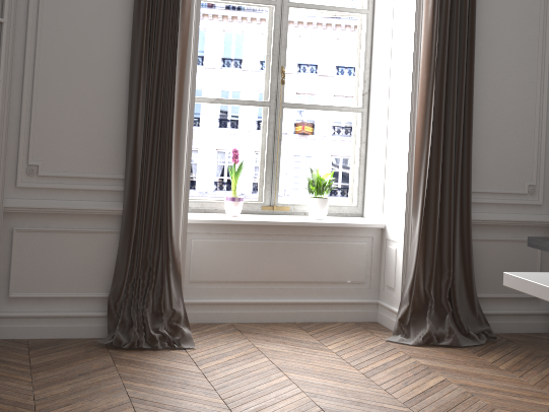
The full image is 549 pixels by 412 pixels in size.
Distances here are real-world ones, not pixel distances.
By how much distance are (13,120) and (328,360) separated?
2.32 meters

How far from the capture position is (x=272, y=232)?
6.20m

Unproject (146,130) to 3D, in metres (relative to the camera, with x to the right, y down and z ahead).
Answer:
(-0.78, -0.46, 5.43)

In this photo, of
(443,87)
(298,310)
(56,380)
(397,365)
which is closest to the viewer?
(56,380)

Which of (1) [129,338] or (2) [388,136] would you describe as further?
(2) [388,136]

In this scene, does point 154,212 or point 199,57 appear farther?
point 199,57

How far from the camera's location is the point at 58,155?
5388 mm

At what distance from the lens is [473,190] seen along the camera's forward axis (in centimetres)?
621

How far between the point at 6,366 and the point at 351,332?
230 cm

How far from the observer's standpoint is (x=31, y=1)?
5228mm

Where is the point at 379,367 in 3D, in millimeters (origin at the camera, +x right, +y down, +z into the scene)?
(592, 907, 5273)

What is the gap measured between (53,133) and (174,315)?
4.28 ft

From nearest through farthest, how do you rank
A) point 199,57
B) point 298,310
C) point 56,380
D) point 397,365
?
point 56,380, point 397,365, point 298,310, point 199,57

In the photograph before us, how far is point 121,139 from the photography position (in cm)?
549

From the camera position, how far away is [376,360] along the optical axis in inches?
214

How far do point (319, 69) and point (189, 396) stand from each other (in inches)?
216

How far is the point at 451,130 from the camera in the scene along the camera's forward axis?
5951mm

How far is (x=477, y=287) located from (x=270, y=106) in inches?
75.1

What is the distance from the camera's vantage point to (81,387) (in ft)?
15.0

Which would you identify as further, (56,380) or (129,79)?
(129,79)

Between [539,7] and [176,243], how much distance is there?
9.97ft

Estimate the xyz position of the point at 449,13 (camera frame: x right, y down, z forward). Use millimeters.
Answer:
(1165, -1276, 5880)

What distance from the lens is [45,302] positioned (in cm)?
546
